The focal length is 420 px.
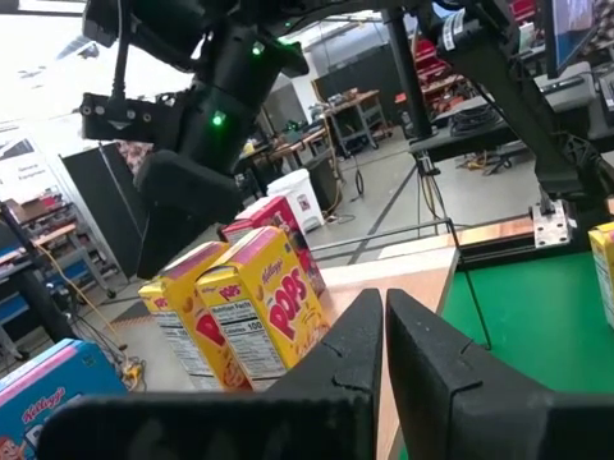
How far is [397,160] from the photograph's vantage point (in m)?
5.275

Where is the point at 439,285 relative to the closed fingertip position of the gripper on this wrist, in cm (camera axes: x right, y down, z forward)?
(10.8, 3.4, 28.4)

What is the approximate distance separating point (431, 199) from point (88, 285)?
173.81 inches

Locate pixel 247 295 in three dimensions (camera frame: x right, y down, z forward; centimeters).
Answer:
(-3.9, 4.4, 27.9)

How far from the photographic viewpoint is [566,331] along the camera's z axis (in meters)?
0.458

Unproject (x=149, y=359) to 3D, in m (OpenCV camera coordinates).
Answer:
(-1.120, 0.928, 3.053)

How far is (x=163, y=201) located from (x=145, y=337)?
3.564 metres

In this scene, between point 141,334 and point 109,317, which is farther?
point 109,317

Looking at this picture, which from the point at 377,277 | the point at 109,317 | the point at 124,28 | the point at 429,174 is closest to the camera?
the point at 124,28

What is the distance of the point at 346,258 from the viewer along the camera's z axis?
10.979ft

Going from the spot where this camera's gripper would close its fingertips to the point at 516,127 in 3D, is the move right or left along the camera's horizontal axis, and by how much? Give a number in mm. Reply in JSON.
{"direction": "right", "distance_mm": 252}

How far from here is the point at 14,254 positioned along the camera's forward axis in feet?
9.886

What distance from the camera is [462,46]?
1.481 feet

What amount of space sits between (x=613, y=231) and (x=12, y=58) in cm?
513.5

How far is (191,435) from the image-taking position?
0.036 metres

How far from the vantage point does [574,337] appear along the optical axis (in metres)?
0.444

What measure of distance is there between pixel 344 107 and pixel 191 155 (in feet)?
16.718

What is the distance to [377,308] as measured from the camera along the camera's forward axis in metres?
0.089

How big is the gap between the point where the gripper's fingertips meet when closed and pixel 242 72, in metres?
0.257

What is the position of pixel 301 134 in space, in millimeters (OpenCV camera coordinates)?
(-58, -1173, 5141)

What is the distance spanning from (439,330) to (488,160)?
4.233 meters

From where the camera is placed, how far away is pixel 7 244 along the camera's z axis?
299.2 centimetres

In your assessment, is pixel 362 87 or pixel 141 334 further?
pixel 362 87

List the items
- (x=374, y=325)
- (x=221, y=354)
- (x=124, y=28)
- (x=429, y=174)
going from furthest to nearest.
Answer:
(x=429, y=174) > (x=221, y=354) > (x=124, y=28) > (x=374, y=325)

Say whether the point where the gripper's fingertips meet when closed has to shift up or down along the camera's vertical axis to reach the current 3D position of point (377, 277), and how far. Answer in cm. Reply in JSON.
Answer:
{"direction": "down", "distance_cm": 3.4}

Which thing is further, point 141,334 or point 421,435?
point 141,334

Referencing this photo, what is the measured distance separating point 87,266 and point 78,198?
0.828 meters
